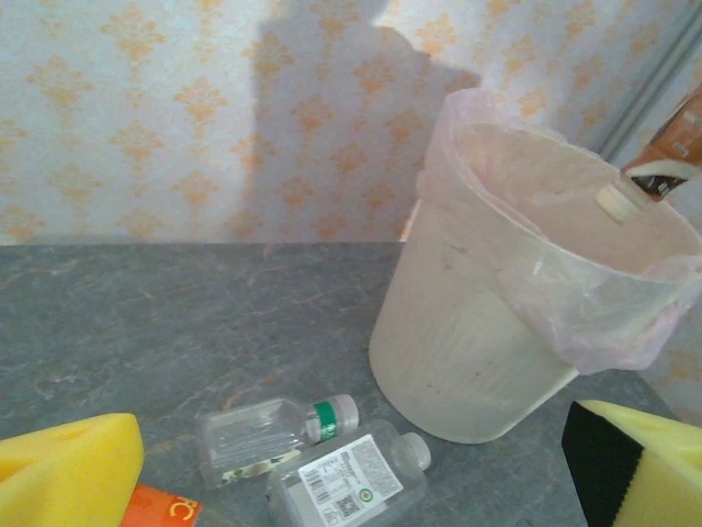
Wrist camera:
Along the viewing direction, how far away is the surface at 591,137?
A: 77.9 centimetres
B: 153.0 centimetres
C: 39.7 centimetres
A
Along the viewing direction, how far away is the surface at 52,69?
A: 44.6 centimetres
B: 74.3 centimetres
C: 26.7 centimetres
A
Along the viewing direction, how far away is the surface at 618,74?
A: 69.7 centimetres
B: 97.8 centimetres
A
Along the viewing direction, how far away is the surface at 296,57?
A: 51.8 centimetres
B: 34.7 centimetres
A
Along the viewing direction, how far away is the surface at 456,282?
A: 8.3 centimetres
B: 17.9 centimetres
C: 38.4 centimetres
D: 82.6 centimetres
C
